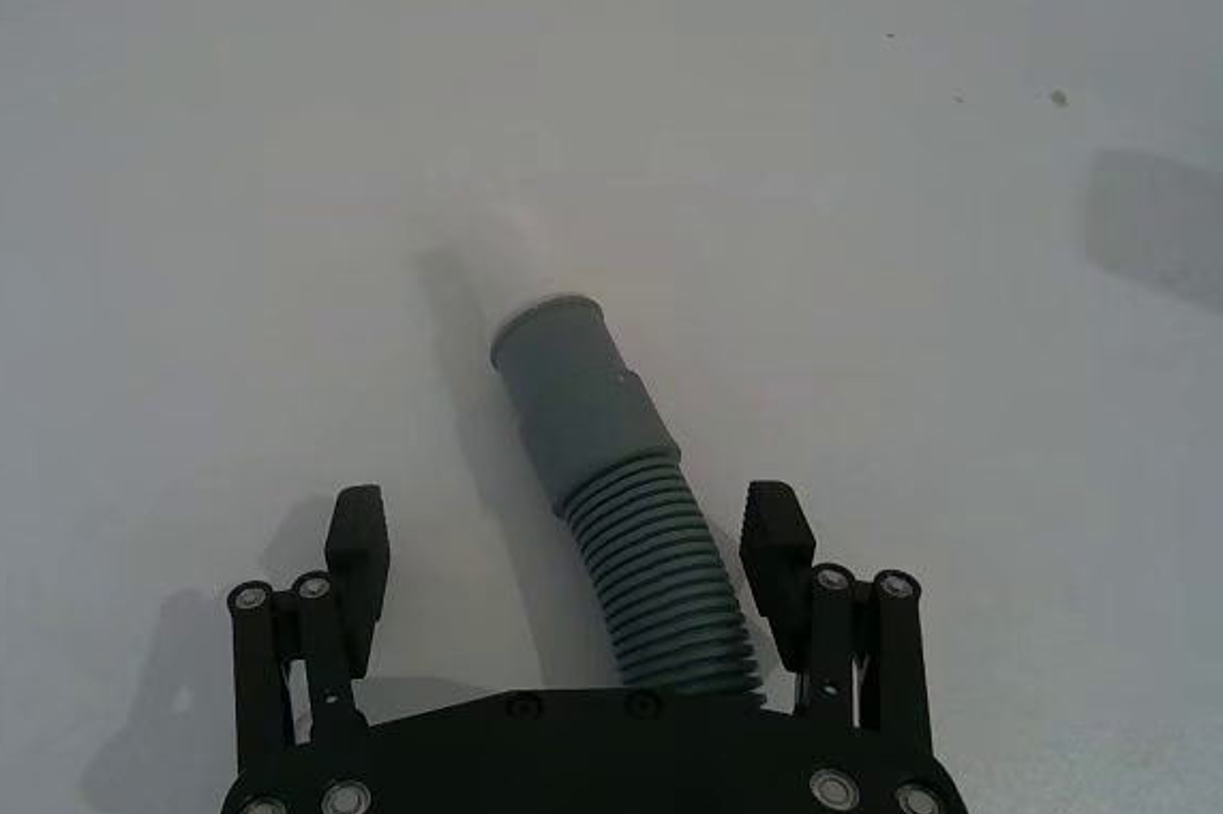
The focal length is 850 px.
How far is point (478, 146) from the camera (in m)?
0.212
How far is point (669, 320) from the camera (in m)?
0.193
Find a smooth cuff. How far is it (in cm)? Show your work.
Location: (570, 356)
Endpoints: (517, 422), (630, 371)
Apparent size = √((630 − 517)² + (422 − 371)²) = 124 px
Actual size ≈ 2.4 cm
Depth = focal length × actual size ÷ apparent size = 850 × 2.4 ÷ 124 = 16.5 cm
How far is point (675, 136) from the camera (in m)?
0.221
